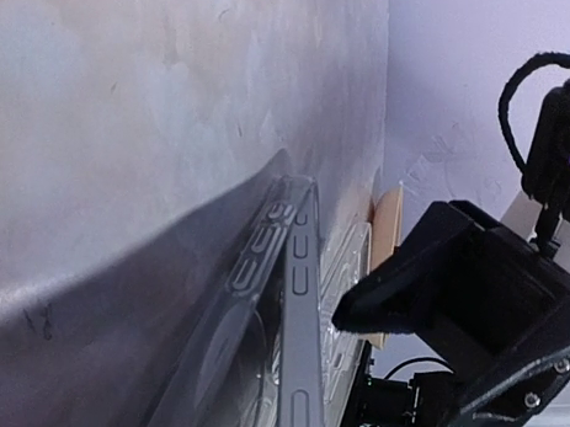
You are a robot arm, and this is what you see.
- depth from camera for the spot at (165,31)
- Its depth is about 75 millimetres.
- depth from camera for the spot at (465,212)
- Its depth is about 202 millimetres.
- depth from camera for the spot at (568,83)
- Its depth is about 130 millimetres.
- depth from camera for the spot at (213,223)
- Its depth is about 104 millimetres.
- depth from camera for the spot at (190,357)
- Its depth is about 88 millimetres.
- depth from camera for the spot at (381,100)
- Its depth is about 479 millimetres.
